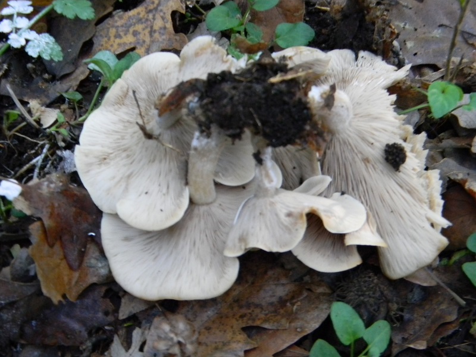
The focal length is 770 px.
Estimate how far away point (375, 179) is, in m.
0.50
